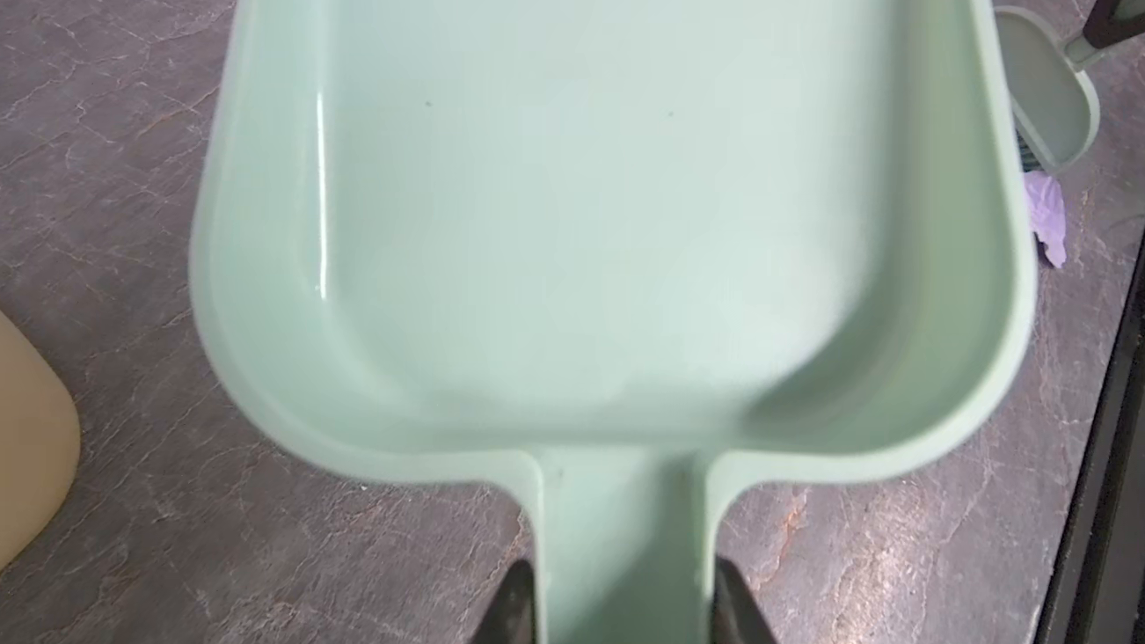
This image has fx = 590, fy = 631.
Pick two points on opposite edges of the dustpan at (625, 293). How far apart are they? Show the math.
Real size ~ 13.4 cm
Opposite edges: (191, 264), (1029, 320)
Apparent size = sqrt((1029 - 191)**2 + (320 - 264)**2) = 840 px
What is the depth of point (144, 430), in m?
0.27
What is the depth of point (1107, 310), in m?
0.40
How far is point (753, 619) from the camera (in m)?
0.07
